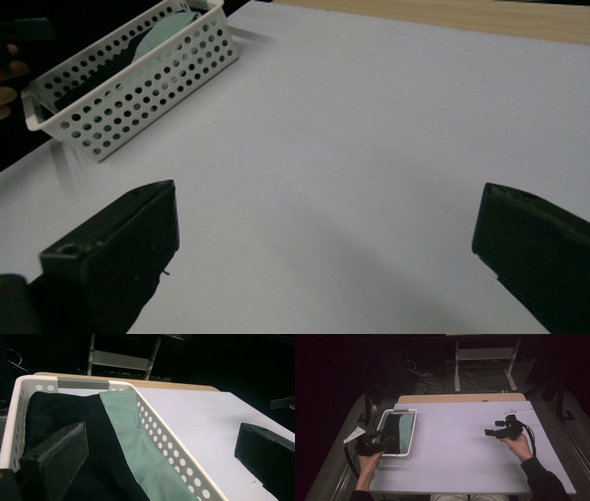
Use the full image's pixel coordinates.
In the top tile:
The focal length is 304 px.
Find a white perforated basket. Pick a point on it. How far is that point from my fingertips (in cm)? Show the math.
Where the fingertips would meet: at (319, 183), depth ~ 11.2 cm
White perforated basket: at (146, 76), depth ~ 36.1 cm
Ahead = object depth - fingertip depth = 36.1 - 11.2 = 24.9 cm
Right of the fingertips ~ -18.6 cm
Down from the fingertips ~ -11.6 cm
Total distance = sqrt(ahead**2 + right**2 + down**2) = sqrt(24.9**2 + (-18.6)**2 + (-11.6)**2) = 33.2 cm
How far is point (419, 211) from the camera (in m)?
0.202
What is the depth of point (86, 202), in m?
0.333
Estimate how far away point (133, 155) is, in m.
0.364
